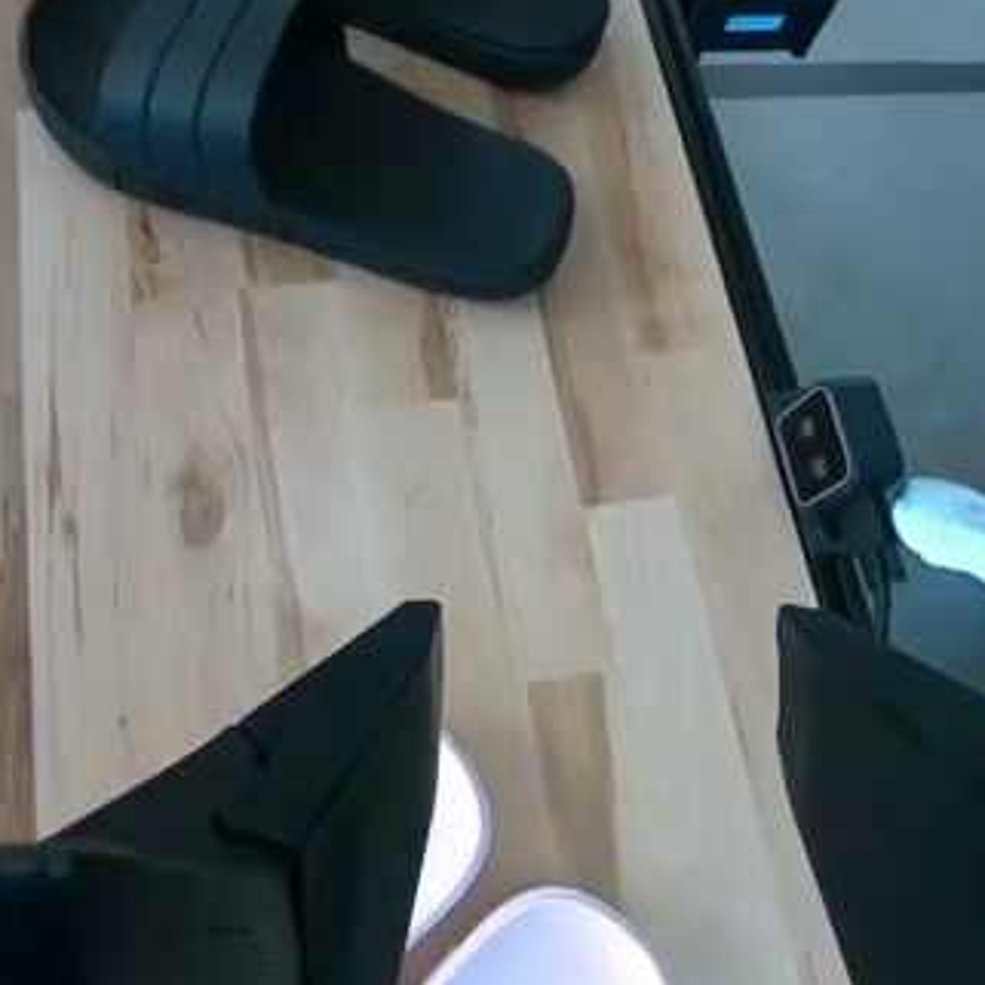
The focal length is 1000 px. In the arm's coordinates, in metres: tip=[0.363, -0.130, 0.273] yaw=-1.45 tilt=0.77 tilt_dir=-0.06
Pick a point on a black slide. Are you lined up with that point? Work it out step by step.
Black slide: at (204, 99)
Where the gripper would land if lowered straight down: (435, 836)
Gap right in the picture: about -0.109 m
Gap up in the picture: about 0.275 m
Picture right, in the arm's axes = (cos(yaw), sin(yaw)) = (cos(-1.45), sin(-1.45)) = (0.121, -0.993)
Picture up, in the arm's axes = (-sin(yaw), cos(yaw)) = (0.993, 0.121)
Move = gap right * picture right + gap up * picture up = -0.109 * (0.121, -0.993) + 0.275 * (0.993, 0.121) = (0.260, 0.142) m
Goal = tip + move = (0.363, -0.130) + (0.260, 0.142) = (0.623, 0.012) m
Distance to move = sqrt(0.260^2 + 0.142^2) = 0.296 m
Lined up (within 0.02 m)? 0.296 >= 0.02, so no
